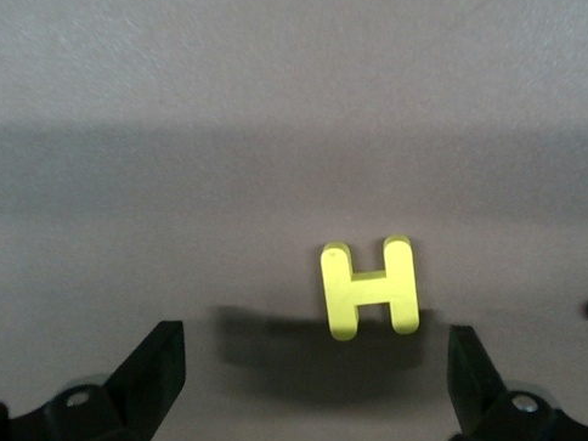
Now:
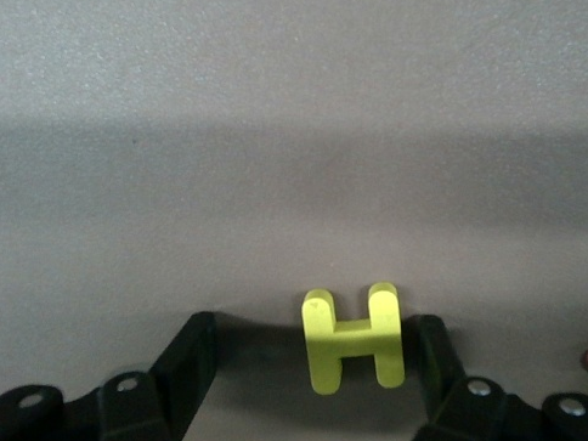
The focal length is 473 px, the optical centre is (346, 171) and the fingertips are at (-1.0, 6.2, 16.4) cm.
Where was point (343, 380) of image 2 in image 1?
[359, 329]
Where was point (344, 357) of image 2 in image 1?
[360, 305]
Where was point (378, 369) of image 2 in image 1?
[393, 317]
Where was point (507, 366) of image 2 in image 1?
[516, 316]
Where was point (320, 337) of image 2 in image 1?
[337, 285]
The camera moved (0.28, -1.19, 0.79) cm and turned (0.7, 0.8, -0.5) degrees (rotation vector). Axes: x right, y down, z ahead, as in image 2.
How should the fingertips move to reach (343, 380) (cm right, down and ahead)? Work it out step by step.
In image 1: (359, 329)
Lens distortion: small
Corrected for the turn = (359, 329) rotated by (-0.7, -0.8, 0.5) degrees = (351, 335)
Shift in y = 335 - 380 = -45 px
Pixels from centre = 335 - 171 = 164 px
Depth = (focal length * move down - pixels from centre * move ahead) / shift = (473 * (-1.19) - 164 * 0.79) / (-45) = (-562.87 - 129.56) / (-45) = -692.43 / (-45) = 15.4 cm
Right of the camera = (x - centre x) * depth / focal length = (343 - 346) * 15.4 / 473 = -0.1 cm
Down from the camera = (y - centre y) * depth / focal length = (380 - 171) * 15.4 / 473 = 6.8 cm
Offset = (right, down, depth) - fingertips = (-0.1, 6.8, 15.4) - (-1.0, 6.2, 16.4) = (0.9, 0.6, -1.0) cm
Is that point where the fingertips would close? yes
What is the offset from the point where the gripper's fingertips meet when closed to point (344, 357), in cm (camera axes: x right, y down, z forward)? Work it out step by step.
In image 1: (360, 305)
Lens distortion: small
Corrected for the turn = (360, 305) rotated by (-0.7, -0.8, 0.5) degrees = (352, 311)
Shift in y = 311 - 357 = -46 px
Pixels from centre = 311 - 171 = 140 px
Depth = (focal length * move down - pixels from centre * move ahead) / shift = (473 * (-1.19) - 140 * 0.79) / (-46) = (-562.87 - 110.6) / (-46) = -673.47 / (-46) = 14.6 cm
Right of the camera = (x - centre x) * depth / focal length = (344 - 346) * 14.6 / 473 = -0.1 cm
Down from the camera = (y - centre y) * depth / focal length = (357 - 171) * 14.6 / 473 = 5.7 cm
Offset = (right, down, depth) - fingertips = (-0.1, 5.7, 14.6) - (-1.0, 6.2, 16.4) = (0.9, -0.5, -1.8) cm
Is that point where the fingertips would close? yes
